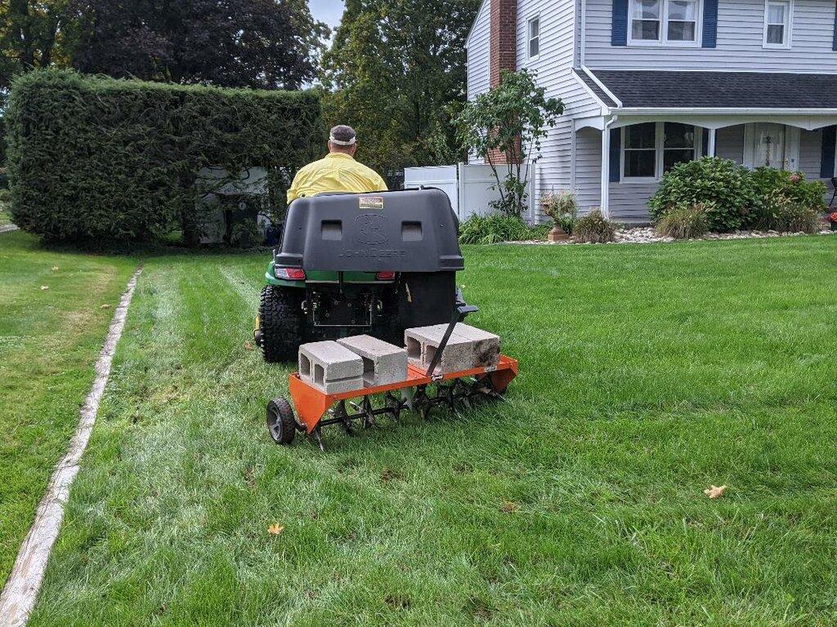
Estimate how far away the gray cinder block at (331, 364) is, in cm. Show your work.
Edges: (298, 367), (363, 367)
Actual size ~ 33.5 cm
Size in pixels = 363 - 298 = 65 px
Focal length ~ 720 px
Depth = focal length * actual size / size in pixels = 720 * 33.5 / 65 = 371.1 cm
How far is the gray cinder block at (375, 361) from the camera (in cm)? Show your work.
Edges: (337, 340), (405, 379)
Actual size ~ 41.4 cm
Size in pixels = sqrt((405 - 337)**2 + (379 - 340)**2) = 78 px
Depth = focal length * actual size / size in pixels = 720 * 41.4 / 78 = 382.2 cm
